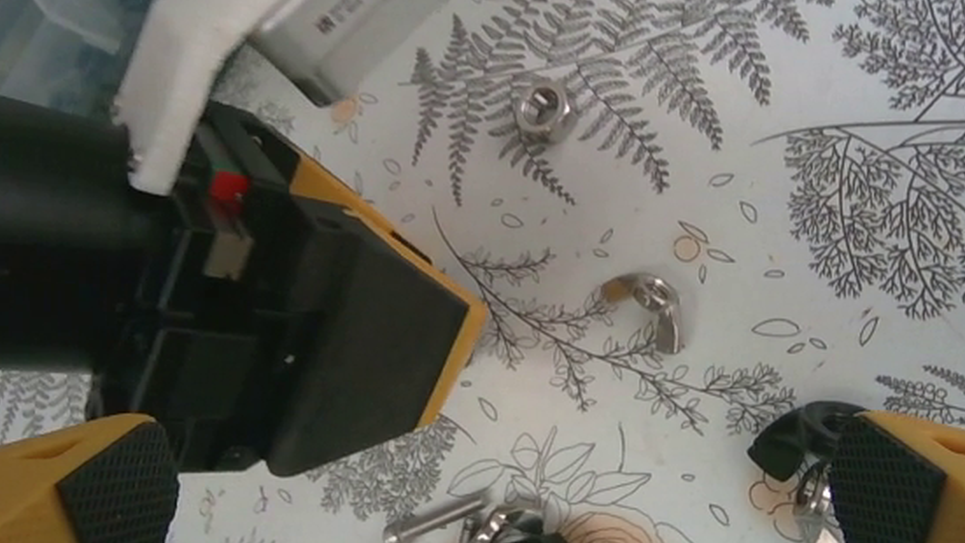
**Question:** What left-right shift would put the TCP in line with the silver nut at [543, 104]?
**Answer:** 1.4 cm to the right

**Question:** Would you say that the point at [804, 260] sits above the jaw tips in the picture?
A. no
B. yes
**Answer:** B.

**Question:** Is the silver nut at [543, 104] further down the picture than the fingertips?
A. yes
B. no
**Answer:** B.

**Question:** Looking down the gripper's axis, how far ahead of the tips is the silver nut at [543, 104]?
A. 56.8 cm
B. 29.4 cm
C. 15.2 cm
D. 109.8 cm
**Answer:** C.

